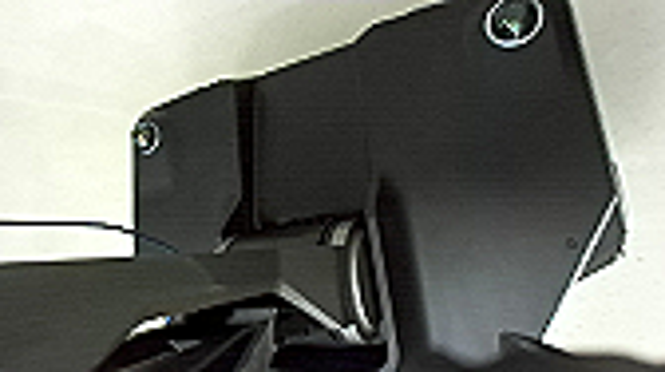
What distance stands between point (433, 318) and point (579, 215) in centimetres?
17.4

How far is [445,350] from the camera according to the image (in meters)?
0.37

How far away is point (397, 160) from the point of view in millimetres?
402

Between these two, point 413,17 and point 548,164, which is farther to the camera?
point 413,17

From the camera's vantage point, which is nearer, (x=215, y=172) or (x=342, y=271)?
(x=342, y=271)

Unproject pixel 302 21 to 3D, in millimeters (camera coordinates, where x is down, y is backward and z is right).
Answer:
(-355, -773, -62)

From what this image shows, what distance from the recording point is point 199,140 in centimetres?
54.1

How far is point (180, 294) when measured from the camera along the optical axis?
0.631 ft

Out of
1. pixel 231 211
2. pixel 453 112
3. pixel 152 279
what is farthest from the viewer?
pixel 231 211

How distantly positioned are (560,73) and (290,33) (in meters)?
0.58

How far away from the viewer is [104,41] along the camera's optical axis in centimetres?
100.2

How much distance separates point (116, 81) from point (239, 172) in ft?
2.37

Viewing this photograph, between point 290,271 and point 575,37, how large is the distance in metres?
0.36

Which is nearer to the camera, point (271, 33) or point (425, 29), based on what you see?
point (425, 29)

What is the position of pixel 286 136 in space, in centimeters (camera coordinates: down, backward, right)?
(-7.1, -52.0, -6.5)

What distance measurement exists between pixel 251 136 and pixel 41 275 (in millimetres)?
400

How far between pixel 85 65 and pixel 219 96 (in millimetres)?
776

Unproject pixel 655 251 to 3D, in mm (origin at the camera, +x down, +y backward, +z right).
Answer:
(98, -530, 480)

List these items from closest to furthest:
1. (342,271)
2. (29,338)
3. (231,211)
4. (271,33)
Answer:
1. (29,338)
2. (342,271)
3. (231,211)
4. (271,33)

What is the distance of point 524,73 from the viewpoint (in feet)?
1.21

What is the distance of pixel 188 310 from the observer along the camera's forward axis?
0.640 feet

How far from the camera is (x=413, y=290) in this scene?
0.38m

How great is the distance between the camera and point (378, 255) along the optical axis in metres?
0.36
